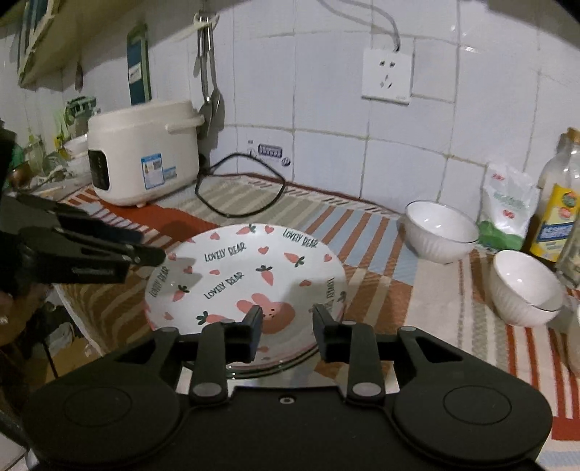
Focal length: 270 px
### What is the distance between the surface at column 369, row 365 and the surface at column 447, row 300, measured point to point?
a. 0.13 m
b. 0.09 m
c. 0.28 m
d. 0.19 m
c. 0.28 m

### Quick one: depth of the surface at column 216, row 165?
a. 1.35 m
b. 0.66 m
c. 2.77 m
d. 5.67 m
b. 0.66 m

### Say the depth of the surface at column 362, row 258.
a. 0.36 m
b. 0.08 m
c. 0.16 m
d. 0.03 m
a. 0.36 m

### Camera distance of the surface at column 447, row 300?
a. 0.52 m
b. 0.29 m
b. 0.29 m

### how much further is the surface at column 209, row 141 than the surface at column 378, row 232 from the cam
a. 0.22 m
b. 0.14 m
a. 0.22 m

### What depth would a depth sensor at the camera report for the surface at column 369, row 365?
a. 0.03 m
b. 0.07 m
b. 0.07 m

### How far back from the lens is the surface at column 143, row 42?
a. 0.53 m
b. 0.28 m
a. 0.53 m

